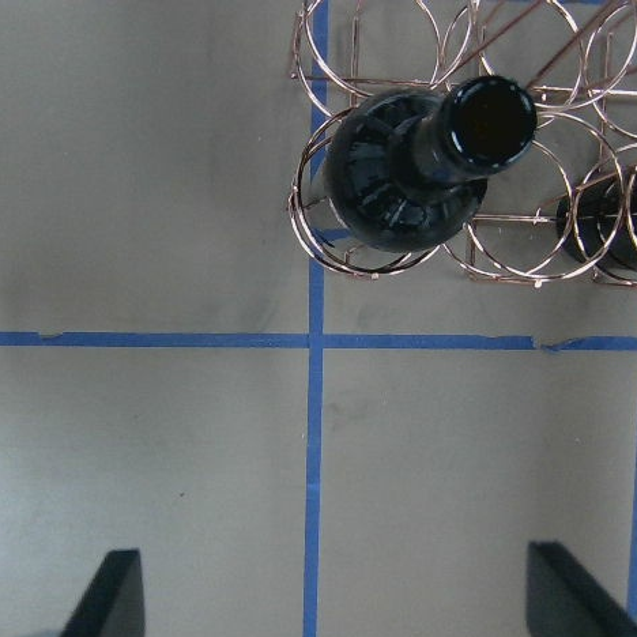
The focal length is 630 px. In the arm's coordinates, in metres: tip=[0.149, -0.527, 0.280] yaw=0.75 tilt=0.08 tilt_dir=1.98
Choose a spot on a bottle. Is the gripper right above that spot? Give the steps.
Bottle: pixel (411, 157)
Going straight down, the gripper lands at: (291, 404)
Gap right in the picture ≈ 0.035 m
Gap up in the picture ≈ 0.117 m
Picture right, in the arm's axes = (cos(yaw), sin(yaw)) = (cos(0.75), sin(0.75)) = (0.732, 0.682)
Picture up, in the arm's axes = (-sin(yaw), cos(yaw)) = (-0.682, 0.732)
Move = gap right · picture right + gap up · picture up = 0.035 · (0.732, 0.682) + 0.117 · (-0.682, 0.732) = (-0.054, 0.110) m
Target = tip + move = (0.149, -0.527) + (-0.054, 0.110) = (0.095, -0.417) m
Length of the move = √((-0.054)² + 0.110²) = 0.123 m
Lined up (within 0.02 m)? 0.123 ≥ 0.02, so no
